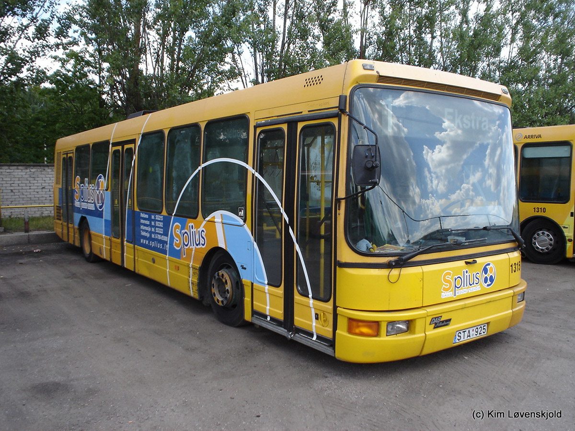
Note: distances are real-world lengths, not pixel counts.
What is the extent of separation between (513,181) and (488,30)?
17.9 meters

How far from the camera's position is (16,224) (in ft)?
50.6

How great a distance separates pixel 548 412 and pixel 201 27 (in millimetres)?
15944

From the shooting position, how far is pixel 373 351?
4141mm

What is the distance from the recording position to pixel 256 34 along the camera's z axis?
53.8ft

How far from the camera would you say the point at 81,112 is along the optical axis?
17.8 meters

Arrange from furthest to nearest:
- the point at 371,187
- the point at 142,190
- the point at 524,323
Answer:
the point at 142,190, the point at 524,323, the point at 371,187

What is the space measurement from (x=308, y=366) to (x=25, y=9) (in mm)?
15973

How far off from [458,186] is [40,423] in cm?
417

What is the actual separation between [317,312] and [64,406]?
2.36 m

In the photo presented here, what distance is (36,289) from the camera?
831 cm

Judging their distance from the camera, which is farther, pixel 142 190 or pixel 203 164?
pixel 142 190

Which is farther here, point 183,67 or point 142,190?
point 183,67

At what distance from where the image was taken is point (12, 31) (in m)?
15.3

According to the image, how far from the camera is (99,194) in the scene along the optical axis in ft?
32.4

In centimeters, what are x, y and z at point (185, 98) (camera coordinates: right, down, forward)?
(-355, -407, 1633)

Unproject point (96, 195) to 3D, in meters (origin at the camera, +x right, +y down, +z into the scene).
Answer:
(-4.12, -0.43, 10.07)

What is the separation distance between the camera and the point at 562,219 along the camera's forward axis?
10.1 m

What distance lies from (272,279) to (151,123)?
4284mm

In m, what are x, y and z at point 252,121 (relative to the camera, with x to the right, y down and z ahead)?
(-0.41, -1.11, 5.49)

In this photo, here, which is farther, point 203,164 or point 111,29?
point 111,29

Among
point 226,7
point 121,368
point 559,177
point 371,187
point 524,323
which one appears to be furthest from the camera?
point 226,7

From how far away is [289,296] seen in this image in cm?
490
